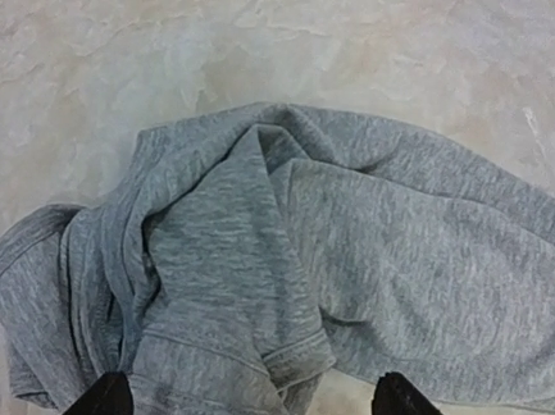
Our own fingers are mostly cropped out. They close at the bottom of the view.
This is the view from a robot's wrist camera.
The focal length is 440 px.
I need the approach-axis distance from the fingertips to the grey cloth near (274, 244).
71 millimeters
